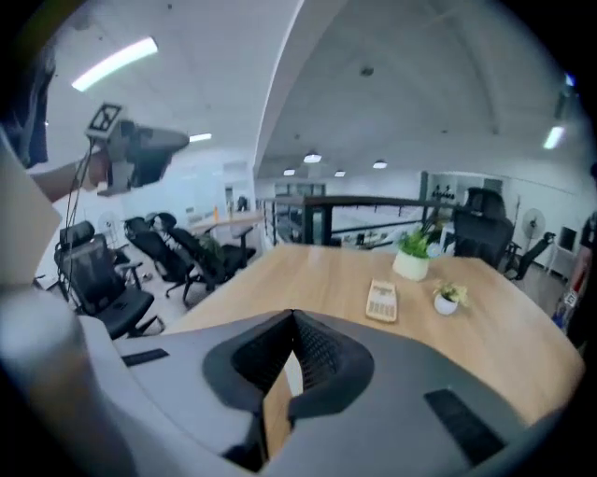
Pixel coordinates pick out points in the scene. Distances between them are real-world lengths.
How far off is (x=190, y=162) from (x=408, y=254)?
505.5 cm

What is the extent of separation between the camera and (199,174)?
3.486 m

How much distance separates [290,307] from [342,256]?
0.372m

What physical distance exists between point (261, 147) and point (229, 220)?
201.8 cm

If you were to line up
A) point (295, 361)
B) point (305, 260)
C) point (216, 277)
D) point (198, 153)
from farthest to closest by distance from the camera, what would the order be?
point (198, 153)
point (216, 277)
point (305, 260)
point (295, 361)

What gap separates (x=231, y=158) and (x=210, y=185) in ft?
3.438

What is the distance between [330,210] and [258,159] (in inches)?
139.40

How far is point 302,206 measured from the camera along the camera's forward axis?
0.843 metres

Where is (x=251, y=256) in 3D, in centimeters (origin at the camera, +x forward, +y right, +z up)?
(147.2, -50.5, -19.2)

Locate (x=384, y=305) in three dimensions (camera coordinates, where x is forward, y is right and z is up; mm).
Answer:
(298, 213, -165)

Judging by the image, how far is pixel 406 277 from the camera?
41.7cm

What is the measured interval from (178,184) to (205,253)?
3755mm

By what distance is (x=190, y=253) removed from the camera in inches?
42.42

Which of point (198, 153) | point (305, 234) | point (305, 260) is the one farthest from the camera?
point (198, 153)

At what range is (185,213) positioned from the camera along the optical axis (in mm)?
3371

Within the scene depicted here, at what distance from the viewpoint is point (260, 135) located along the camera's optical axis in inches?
83.69

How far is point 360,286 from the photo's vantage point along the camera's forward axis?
0.409 m

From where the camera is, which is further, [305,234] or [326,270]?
[305,234]

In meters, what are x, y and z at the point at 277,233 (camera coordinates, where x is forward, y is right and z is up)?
(2.096, -0.323, 0.070)

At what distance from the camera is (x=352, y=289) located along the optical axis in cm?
39.5

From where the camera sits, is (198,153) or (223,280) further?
(198,153)

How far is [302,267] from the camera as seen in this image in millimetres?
535

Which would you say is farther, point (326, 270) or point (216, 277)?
point (216, 277)
